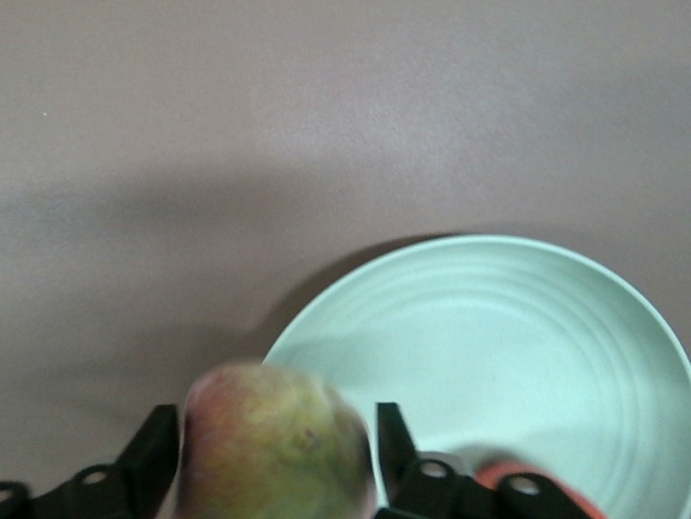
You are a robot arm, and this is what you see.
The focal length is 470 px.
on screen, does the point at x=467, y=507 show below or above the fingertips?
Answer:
In the photo, the point at x=467, y=507 is below the fingertips.
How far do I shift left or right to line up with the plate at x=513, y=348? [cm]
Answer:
11.2 centimeters right, more or less.
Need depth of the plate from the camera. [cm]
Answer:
That's 22.8 centimeters.
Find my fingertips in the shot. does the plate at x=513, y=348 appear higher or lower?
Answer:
In the shot, the plate at x=513, y=348 appears higher than the fingertips.
